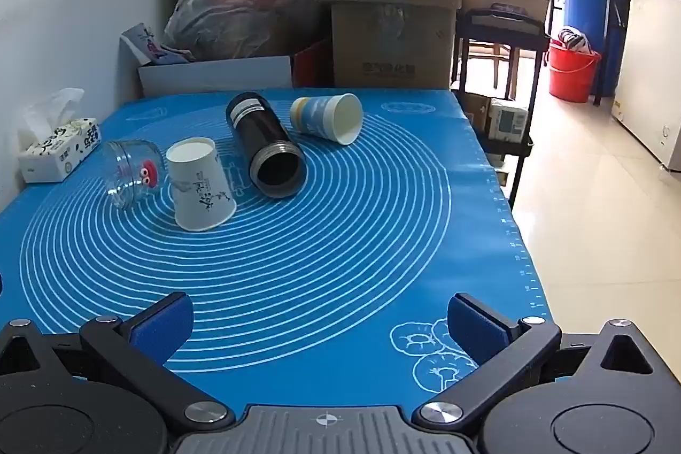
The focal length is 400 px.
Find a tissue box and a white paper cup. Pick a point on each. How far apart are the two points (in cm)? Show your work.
Tissue box: at (50, 160), depth ~ 48.0 cm
White paper cup: at (204, 203), depth ~ 38.6 cm
Gap across the image ~ 29.1 cm
Depth gap = 48.0 - 38.6 = 9.4 cm
Distance = sqrt(gap across the image**2 + depth gap**2) = sqrt(29.1**2 + 9.4**2) = 30.6 cm
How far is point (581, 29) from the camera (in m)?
1.874
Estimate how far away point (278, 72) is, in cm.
73.9
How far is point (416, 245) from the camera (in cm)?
36.6
